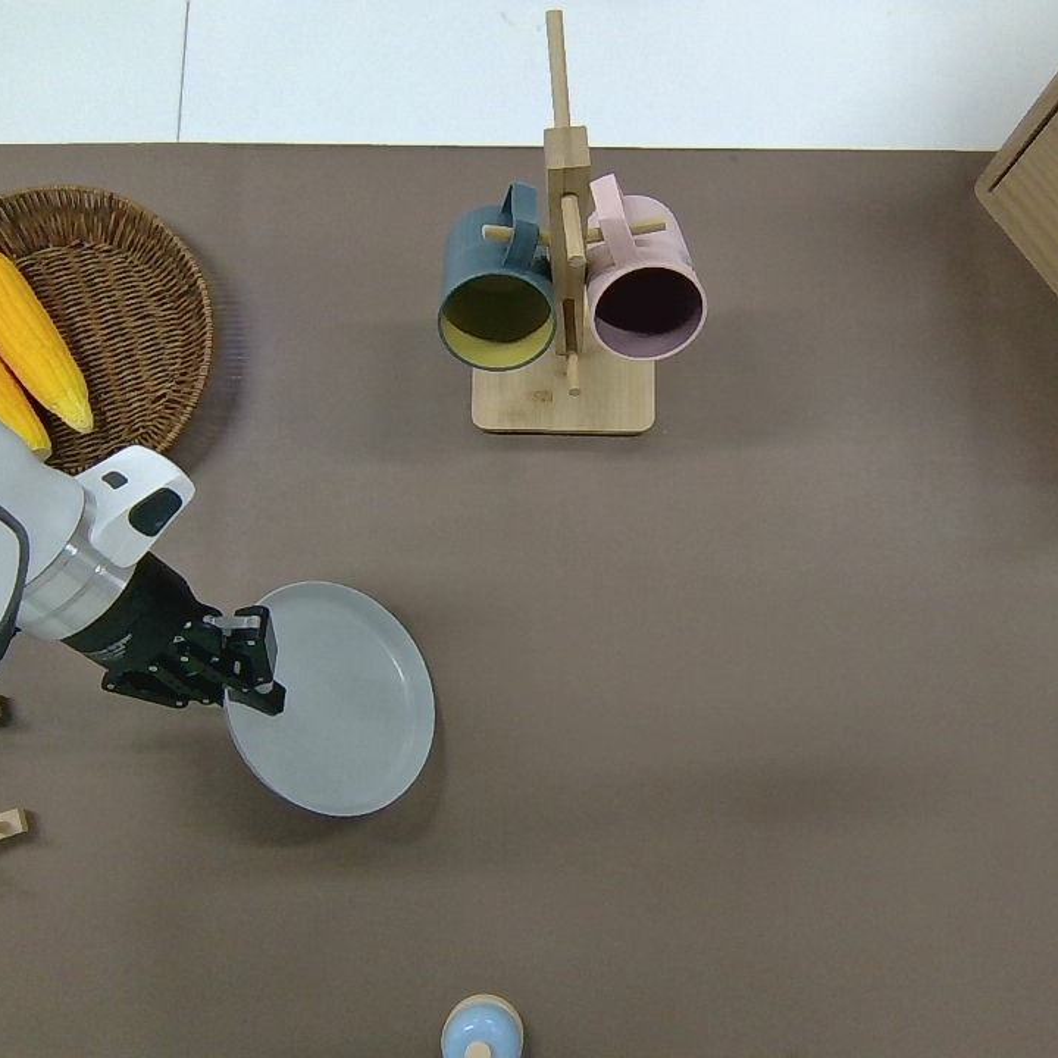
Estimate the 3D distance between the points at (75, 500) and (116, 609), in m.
0.074
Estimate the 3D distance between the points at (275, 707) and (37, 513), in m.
0.246
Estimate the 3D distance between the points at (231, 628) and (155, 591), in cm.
5.9
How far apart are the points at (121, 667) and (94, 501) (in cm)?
11.1
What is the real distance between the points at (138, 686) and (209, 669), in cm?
6.4
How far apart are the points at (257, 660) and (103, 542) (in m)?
0.143
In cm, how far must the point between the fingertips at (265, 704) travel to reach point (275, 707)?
2.1
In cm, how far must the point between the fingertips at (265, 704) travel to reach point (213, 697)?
4.5
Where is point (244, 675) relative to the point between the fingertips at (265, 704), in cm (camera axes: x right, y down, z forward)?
0.2, -2.9, -5.1
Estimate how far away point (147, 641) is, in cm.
63.8
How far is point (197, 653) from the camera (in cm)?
68.4
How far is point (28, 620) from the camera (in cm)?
58.8
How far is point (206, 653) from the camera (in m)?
0.688
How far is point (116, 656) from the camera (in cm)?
63.6
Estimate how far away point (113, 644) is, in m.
0.628
